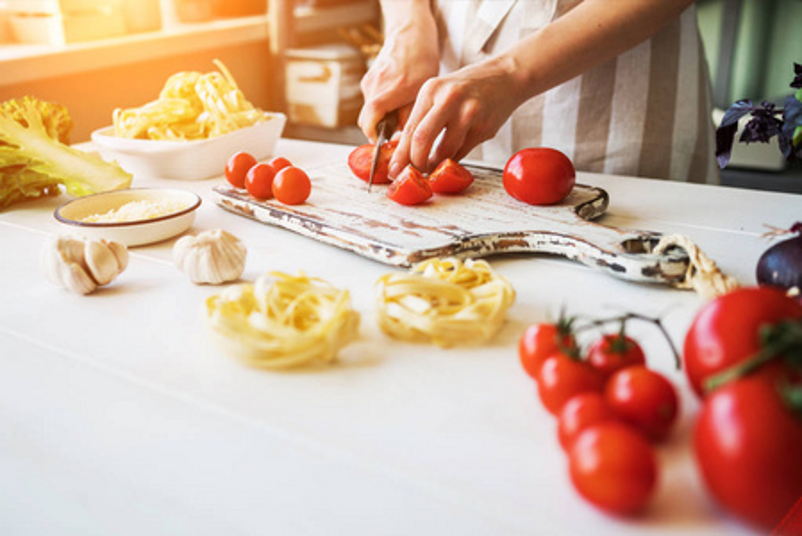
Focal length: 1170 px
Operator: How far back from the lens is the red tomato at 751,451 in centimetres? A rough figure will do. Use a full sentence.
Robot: The camera is separated from the red tomato at 751,451 by 51 centimeters.
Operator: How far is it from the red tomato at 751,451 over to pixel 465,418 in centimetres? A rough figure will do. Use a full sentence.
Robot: The distance separating the red tomato at 751,451 and pixel 465,418 is roughly 15 centimeters.
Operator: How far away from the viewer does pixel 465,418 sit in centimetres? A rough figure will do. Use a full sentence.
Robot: The z-distance from the camera to pixel 465,418 is 60 centimeters.
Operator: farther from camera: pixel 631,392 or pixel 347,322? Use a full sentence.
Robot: Comparing pixel 631,392 with pixel 347,322, the object at greater depth is pixel 347,322.
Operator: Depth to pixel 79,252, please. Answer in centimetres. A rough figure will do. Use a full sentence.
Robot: From where the picture was taken, pixel 79,252 is about 72 centimeters away.
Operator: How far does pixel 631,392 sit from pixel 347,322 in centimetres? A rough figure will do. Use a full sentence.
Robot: Pixel 631,392 lies at a distance from pixel 347,322 of about 17 centimeters.
